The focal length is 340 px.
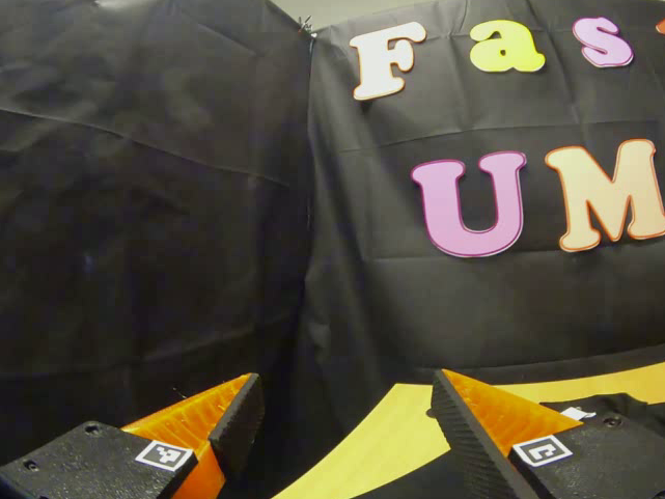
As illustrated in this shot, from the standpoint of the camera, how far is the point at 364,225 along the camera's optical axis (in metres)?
0.972

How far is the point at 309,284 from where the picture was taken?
964 mm

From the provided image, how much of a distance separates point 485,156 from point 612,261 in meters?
0.471

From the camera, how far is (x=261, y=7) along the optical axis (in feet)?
2.408

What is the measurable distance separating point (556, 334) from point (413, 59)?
101.1 centimetres

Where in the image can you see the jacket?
(648, 417)

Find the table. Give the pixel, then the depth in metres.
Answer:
(390, 449), 0.434 metres

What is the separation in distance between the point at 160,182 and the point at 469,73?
881mm

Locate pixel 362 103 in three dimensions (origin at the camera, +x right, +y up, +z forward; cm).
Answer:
(9.5, 53.6, 96.6)

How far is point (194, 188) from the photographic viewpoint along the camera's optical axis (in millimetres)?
559

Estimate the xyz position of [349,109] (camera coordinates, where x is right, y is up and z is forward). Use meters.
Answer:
(0.052, 0.521, 0.990)

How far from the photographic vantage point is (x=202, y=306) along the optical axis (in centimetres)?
55.6

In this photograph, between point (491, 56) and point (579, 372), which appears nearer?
point (579, 372)

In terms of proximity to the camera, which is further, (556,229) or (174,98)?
(556,229)

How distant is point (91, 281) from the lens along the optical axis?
360 millimetres

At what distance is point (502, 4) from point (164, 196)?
1171mm

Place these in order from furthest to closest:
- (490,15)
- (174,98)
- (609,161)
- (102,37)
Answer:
1. (490,15)
2. (609,161)
3. (174,98)
4. (102,37)

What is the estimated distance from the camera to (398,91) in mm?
898

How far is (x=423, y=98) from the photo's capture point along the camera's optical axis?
0.858m
